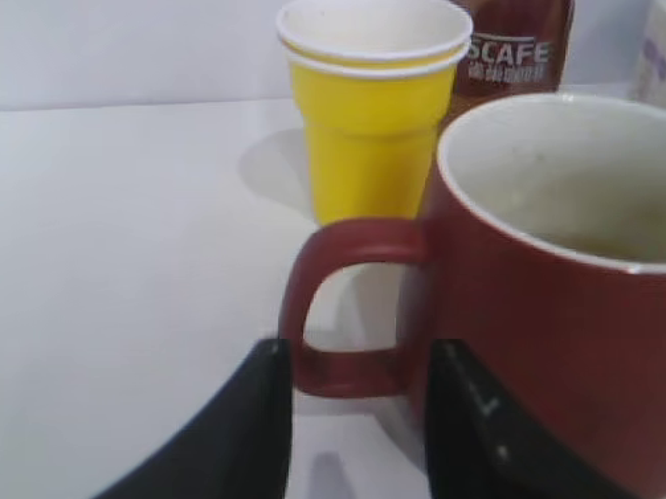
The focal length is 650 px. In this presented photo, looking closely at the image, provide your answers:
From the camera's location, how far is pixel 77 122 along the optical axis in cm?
34.9

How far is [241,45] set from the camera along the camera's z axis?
13.97 inches

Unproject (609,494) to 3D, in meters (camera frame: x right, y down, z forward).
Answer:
(0.030, 0.027, 0.073)

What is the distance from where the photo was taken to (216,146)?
330mm

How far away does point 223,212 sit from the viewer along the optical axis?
0.931 feet

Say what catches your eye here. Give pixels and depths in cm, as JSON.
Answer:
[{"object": "mug", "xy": [596, 299], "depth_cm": 12.7}]

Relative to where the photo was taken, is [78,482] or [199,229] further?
[199,229]

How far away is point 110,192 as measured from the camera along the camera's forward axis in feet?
0.97

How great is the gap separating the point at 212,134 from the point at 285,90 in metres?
0.06

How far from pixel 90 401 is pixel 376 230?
0.11 metres

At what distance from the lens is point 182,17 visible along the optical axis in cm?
34.1

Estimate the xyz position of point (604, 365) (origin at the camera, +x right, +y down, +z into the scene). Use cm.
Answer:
(5.5, 2.4, 13.4)

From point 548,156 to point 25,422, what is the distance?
0.17 meters

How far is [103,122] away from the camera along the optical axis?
35.0 centimetres

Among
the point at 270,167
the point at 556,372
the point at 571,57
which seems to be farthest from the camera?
the point at 571,57

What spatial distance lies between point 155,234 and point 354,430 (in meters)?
0.12

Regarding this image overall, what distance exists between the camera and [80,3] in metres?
0.33

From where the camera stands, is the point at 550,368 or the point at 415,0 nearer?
the point at 550,368
